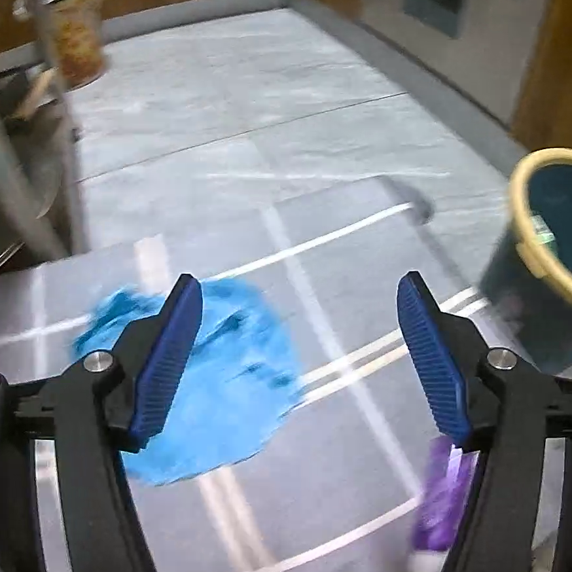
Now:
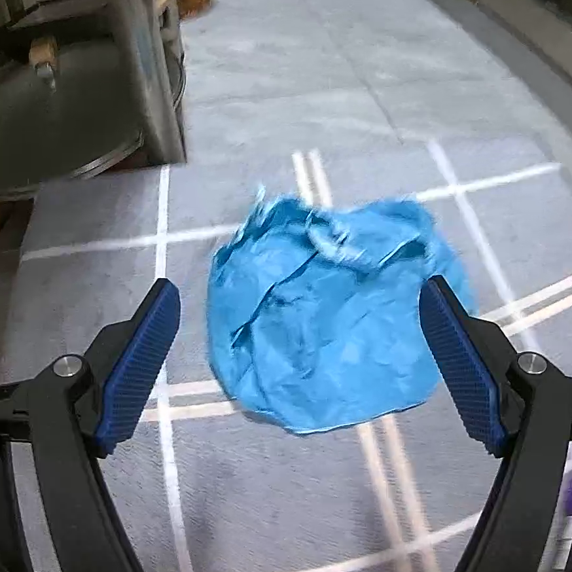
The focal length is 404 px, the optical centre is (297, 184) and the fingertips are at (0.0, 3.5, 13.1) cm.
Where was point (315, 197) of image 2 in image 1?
[154, 282]
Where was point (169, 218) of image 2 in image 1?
[45, 312]
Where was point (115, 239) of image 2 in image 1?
[7, 335]
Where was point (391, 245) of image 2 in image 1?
[213, 322]
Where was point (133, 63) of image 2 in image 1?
out of view
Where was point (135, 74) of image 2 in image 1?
out of view
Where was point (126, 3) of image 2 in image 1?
out of view
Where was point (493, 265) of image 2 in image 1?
[321, 323]
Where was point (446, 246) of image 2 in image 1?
[272, 313]
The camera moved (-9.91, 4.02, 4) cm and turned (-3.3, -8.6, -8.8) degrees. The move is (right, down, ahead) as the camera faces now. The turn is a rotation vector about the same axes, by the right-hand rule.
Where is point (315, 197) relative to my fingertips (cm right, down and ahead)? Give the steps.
Match in image 1: (154, 282)
Lens distortion: too large to triangulate
Depth ≈ 32.3 cm
Right of the camera = (x - centre x) * depth / focal length = (315 - 297) * 32.3 / 404 = 1.4 cm
Down from the camera = (y - centre y) * depth / focal length = (197 - 184) * 32.3 / 404 = 1.0 cm
Offset = (right, down, depth) - fingertips = (1.4, 1.0, 32.3) - (0.0, 3.5, 13.1) = (1.4, -2.5, 19.2) cm
Would the fingertips close on that exact spot? no
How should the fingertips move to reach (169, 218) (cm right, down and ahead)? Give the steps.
Match in image 1: (45, 312)
Lens distortion: too large to triangulate
Depth ≈ 30.4 cm
Right of the camera ≈ -9.9 cm
Down from the camera ≈ 2.7 cm
Offset = (right, down, depth) - fingertips = (-9.9, 2.7, 30.4) - (0.0, 3.5, 13.1) = (-9.9, -0.8, 17.3) cm
Would the fingertips close on that exact spot? no
